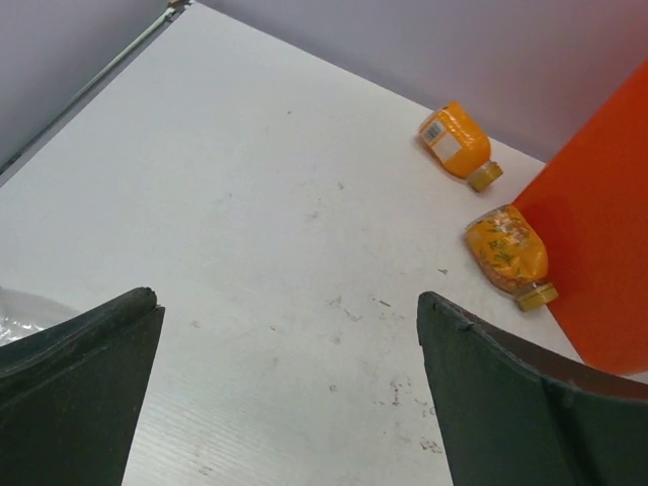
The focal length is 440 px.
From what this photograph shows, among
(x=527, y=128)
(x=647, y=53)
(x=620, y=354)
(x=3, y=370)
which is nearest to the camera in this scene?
(x=3, y=370)

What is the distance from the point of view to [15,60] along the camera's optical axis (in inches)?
16.28

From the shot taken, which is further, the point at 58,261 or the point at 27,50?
the point at 27,50

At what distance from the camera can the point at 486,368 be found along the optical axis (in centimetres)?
9.5

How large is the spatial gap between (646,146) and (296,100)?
0.390m

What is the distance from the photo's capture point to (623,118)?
41.7 centimetres

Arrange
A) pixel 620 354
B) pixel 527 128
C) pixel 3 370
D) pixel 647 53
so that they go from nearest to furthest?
pixel 3 370
pixel 620 354
pixel 647 53
pixel 527 128

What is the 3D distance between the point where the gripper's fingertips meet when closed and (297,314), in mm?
280

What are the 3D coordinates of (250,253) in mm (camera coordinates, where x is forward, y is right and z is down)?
(444, -75, 11)

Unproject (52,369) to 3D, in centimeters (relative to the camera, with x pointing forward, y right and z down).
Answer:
(8.2, -5.3, 2.5)

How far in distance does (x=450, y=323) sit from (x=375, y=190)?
1.428ft

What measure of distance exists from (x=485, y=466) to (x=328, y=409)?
30.7 centimetres

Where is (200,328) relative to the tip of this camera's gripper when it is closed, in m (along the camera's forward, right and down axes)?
(0.239, -0.098, 0.058)

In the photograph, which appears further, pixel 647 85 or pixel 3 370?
pixel 647 85

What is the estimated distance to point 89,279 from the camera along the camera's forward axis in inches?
14.95

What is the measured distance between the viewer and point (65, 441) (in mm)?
87

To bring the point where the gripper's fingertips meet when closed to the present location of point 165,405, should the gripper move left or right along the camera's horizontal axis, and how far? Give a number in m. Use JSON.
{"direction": "left", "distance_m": 0.115}

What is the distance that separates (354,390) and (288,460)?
8.6 cm

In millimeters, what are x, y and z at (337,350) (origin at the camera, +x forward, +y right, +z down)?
(417, 13, 102)

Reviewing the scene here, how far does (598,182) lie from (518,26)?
24.6 cm

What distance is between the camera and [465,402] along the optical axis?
0.107 m

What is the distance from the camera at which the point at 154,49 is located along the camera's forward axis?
564mm

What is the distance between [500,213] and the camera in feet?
1.644

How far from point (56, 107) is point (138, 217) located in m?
0.201

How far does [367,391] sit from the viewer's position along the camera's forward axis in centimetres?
40.4

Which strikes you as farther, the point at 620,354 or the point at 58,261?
the point at 620,354

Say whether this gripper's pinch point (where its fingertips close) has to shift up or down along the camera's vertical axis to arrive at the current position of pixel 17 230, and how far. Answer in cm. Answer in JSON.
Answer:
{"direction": "up", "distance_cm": 3.0}
